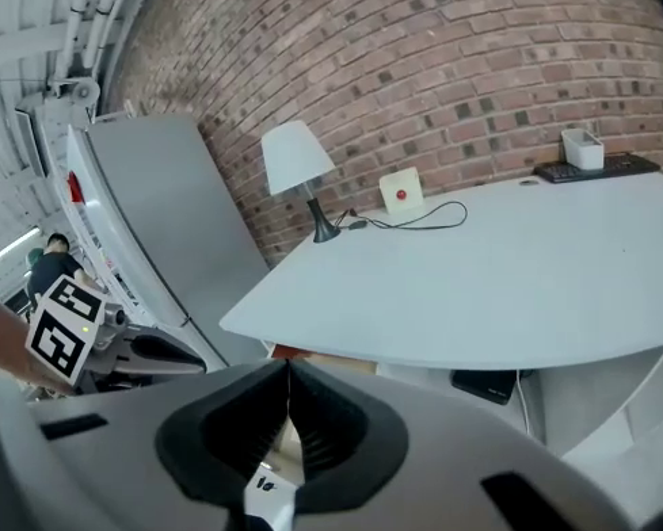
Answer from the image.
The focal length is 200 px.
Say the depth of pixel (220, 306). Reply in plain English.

Estimated at 781 millimeters.

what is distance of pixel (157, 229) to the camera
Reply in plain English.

It's roughly 574 millimeters from the lens.

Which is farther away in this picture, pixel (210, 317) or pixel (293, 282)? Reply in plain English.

The more distant is pixel (210, 317).

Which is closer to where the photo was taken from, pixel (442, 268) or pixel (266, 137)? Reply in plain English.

That's pixel (442, 268).

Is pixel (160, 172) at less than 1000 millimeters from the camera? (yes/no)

yes

